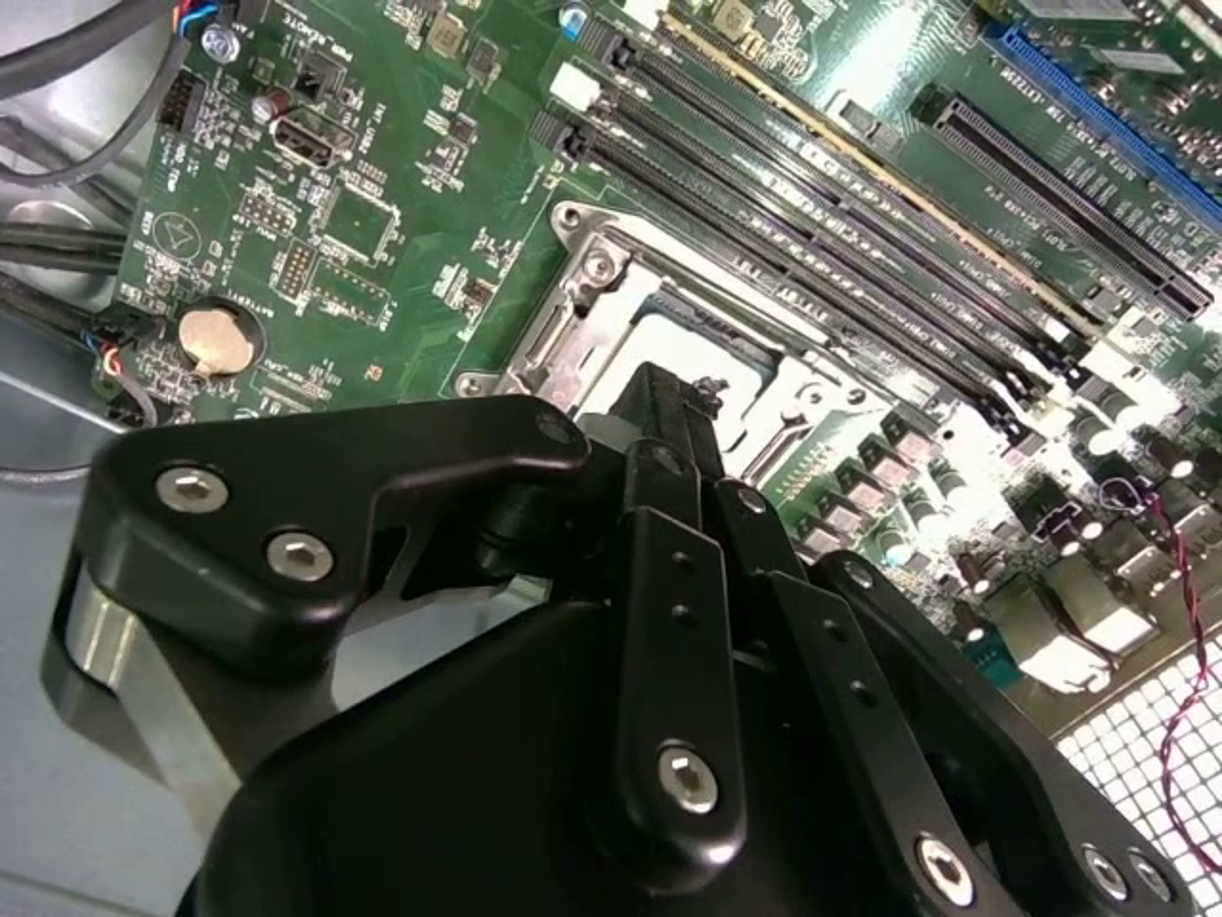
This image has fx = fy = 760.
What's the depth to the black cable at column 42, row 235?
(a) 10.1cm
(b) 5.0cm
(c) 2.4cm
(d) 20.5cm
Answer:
d
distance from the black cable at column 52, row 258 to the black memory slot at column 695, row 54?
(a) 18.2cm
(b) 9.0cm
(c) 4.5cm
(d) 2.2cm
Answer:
a
